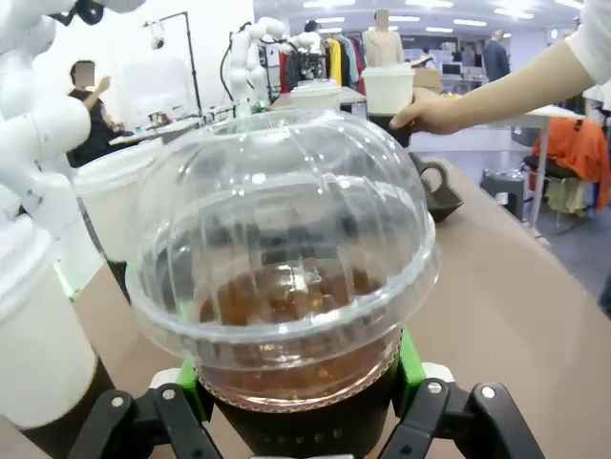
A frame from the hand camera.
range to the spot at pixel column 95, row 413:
3.1 inches
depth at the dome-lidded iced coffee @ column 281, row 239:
3.4 inches
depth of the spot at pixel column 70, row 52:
99.7 inches
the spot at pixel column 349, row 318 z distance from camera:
3.2 inches
